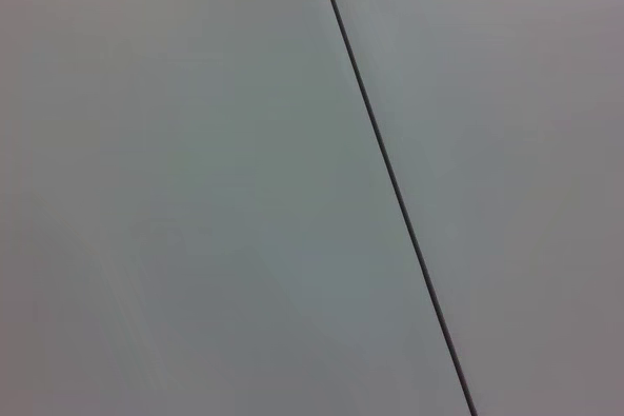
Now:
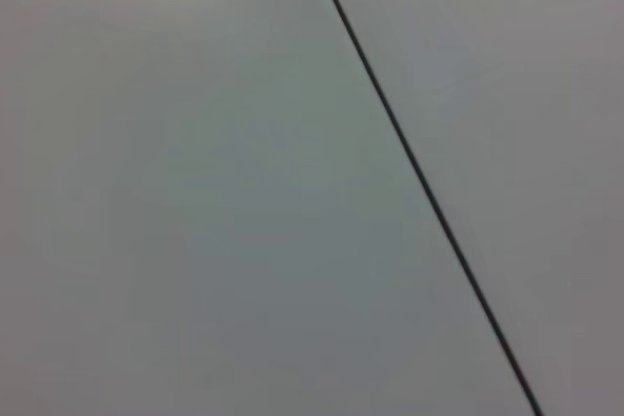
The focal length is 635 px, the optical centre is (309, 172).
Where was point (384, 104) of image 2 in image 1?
[345, 52]
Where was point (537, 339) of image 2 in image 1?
[430, 233]
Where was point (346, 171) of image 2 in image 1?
[309, 96]
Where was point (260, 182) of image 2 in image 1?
[238, 92]
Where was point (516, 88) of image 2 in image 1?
[443, 60]
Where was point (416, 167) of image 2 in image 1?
[362, 103]
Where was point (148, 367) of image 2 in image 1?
[129, 217]
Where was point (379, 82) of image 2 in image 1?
[343, 35]
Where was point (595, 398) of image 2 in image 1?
[462, 275]
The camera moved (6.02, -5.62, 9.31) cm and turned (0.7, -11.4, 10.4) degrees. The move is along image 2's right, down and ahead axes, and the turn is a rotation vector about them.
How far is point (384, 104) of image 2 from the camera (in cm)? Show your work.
In image 1: (345, 52)
Lens distortion: small
Corrected for the turn = (345, 52) rotated by (-0.7, 11.4, -10.4) degrees = (451, 40)
Parallax in x = 451 − 384 = 67 px
Pixels from centre = 451 − 309 = 142 px
Depth = (focal length × move right − pixels from centre × move ahead) / parallax = (635 × 6.02 − 142 × 9.31) / 67 = (3822.7 − 1322.02) / 67 = 2500.68 / 67 = 37.3 cm
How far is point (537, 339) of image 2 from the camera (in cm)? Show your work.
In image 1: (430, 233)
Lens distortion: small
Corrected for the turn = (430, 233) rotated by (-0.7, 11.4, -10.4) degrees = (578, 209)
Parallax in y = 209 − 339 = -130 px
Pixels from centre = 209 − 172 = 37 px
Depth = (focal length × move down − pixels from centre × move ahead) / parallax = (635 × (-5.62) − 37 × 9.31) / (-130) = (-3568.7 − 344.47) / (-130) = -3913.17 / (-130) = 30.1 cm
